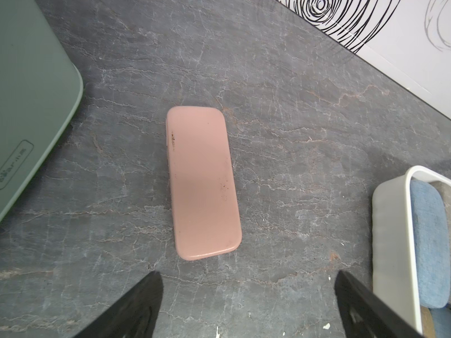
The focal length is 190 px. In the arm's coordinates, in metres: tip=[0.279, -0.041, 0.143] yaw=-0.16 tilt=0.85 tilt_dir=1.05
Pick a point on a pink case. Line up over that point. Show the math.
Pink case: pixel (203, 194)
Going straight down, the gripper lands at: (209, 257)
Offset right in the picture ~ -0.010 m
Offset up in the picture ~ 0.060 m
Picture right, in the arm's axes = (cos(yaw), sin(yaw)) = (cos(-0.16), sin(-0.16)) = (0.987, -0.159)
Picture up, in the arm's axes = (-sin(yaw), cos(yaw)) = (0.159, 0.987)
Move = offset right * picture right + offset up * picture up = -0.010 * (0.987, -0.159) + 0.060 * (0.159, 0.987) = (0.000, 0.061) m
New position = tip + move = (0.279, -0.041) + (0.000, 0.061) = (0.279, 0.020) m
Length of the move = sqrt(0.000**2 + 0.061**2) = 0.061 m
Lined up before moving (within 0.02 m)? 0.061 >= 0.02, so no
